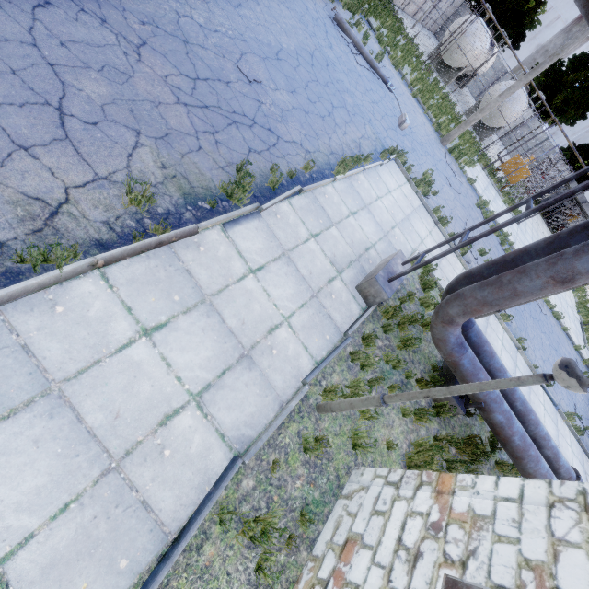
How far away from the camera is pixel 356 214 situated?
8008 millimetres

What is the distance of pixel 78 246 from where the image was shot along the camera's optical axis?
142 inches

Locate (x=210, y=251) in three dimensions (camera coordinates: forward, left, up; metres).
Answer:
(4.72, 1.35, 0.69)

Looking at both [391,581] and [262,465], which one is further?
[262,465]

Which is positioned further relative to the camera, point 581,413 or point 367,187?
point 581,413

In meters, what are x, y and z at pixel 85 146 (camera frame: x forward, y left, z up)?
(4.11, 2.92, 2.06)

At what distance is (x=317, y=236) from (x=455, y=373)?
13.7 feet

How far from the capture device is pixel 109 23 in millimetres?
5223

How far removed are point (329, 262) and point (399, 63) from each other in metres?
16.8

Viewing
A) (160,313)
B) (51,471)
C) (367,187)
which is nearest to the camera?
(51,471)

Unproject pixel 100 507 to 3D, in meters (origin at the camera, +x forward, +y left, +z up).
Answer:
(2.86, 1.88, -2.07)

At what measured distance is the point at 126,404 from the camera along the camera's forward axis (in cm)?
330

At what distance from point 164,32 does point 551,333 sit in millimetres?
20963

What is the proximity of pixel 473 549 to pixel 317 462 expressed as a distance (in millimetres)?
2140

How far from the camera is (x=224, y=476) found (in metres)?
3.53

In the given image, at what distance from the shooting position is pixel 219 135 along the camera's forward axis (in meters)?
5.86

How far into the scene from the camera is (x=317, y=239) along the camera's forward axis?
652 cm

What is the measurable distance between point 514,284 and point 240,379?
4712mm

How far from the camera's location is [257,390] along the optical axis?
14.0ft

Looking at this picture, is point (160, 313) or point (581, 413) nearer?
point (160, 313)

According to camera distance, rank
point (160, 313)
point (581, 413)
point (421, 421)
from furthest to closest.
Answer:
point (581, 413) > point (421, 421) > point (160, 313)

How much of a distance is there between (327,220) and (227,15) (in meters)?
6.23

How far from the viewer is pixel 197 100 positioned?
5852mm
